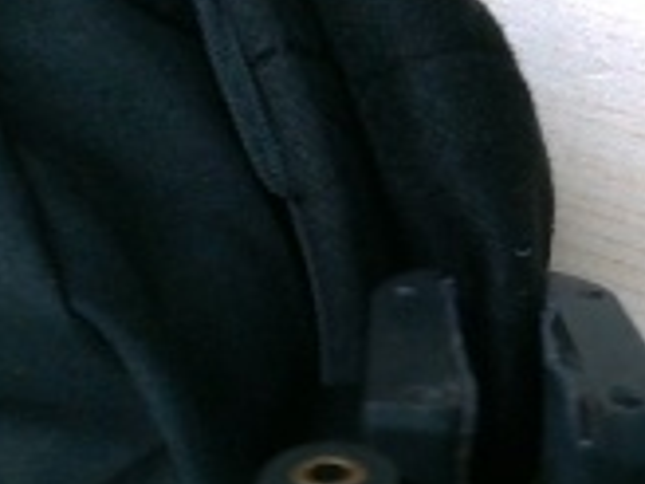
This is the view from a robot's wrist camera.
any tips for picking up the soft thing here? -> pinch a raised fold and lift gently
I'd like the distance from the camera to the point @ 505,269. In inches, please. Roughly is fine. Spell it out. -> four inches
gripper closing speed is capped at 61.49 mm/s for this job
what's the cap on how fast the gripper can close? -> 61.49 mm/s
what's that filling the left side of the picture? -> dark, folded cloth
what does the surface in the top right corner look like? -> it's pale with faint wood-like grain lines.
